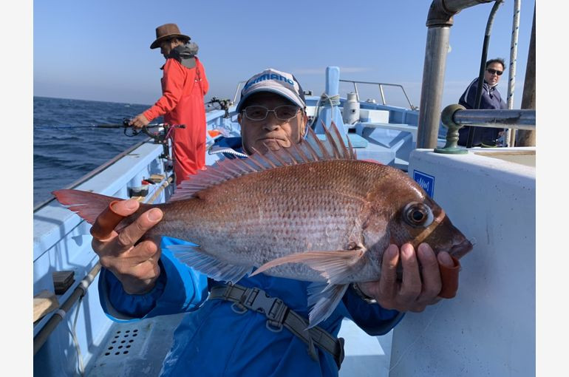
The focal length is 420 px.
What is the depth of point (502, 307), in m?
0.85
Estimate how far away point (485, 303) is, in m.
0.89
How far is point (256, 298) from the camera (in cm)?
115.9
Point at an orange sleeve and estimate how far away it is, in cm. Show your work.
Pixel: (168, 89)
Endpoints: (151, 120), (179, 63)
Size in pixels = √((179 - 151)² + (120 - 63)²) = 64 px
Actual size ≈ 42.0 cm
Depth = focal length · actual size / size in pixels = 420 · 42.0 / 64 = 275.6 cm
